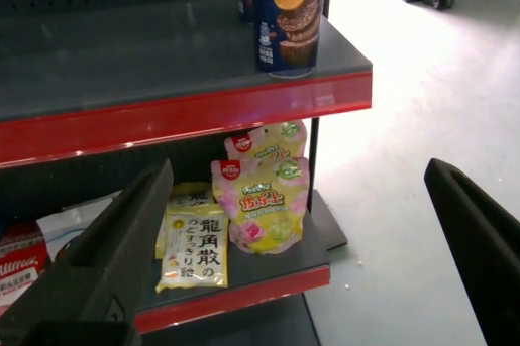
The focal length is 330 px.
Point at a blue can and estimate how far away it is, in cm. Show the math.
Position in the image: (287, 18)
Opposite edges: (255, 38), (318, 38)
Apparent size = 318 − 255 = 63 px
Actual size ≈ 6.1 cm
Distance from the camera = focal length × actual size / apparent size = 330 × 6.1 / 63 = 32.0 cm
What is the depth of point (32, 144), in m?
0.30
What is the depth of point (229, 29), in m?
0.42
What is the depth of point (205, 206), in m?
0.73
